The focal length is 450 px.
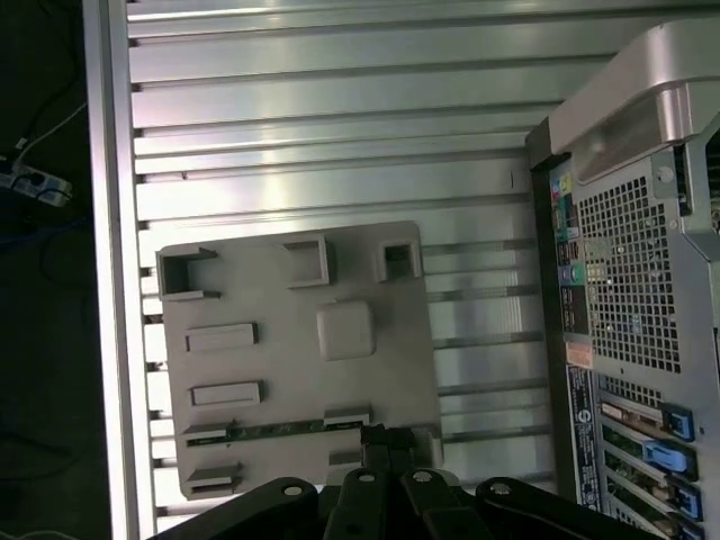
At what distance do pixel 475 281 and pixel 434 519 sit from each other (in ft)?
0.996

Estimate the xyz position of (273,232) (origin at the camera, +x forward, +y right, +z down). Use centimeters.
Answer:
(37.7, -7.1, -3.7)

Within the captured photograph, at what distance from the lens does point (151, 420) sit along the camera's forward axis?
1.214 feet

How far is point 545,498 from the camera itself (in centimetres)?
10.3

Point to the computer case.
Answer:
(630, 282)

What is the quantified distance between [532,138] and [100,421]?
1.261m

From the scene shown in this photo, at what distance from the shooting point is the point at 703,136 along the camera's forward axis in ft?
0.746

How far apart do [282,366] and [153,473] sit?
141mm

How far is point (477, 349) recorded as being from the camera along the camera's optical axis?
376mm

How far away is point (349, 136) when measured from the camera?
0.381 metres

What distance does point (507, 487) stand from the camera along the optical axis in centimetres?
10.8

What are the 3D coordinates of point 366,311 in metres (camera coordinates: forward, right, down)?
(0.230, 0.004, 0.018)

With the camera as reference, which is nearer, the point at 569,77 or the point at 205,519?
the point at 205,519

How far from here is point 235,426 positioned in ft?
1.187

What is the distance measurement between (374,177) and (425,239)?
2.70 inches

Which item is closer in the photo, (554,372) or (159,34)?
(554,372)

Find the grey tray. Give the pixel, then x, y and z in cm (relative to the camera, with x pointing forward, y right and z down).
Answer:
(294,384), at (36.4, -5.2, 8.8)

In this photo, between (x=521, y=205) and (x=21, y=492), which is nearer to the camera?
(x=521, y=205)

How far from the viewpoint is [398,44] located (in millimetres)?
384
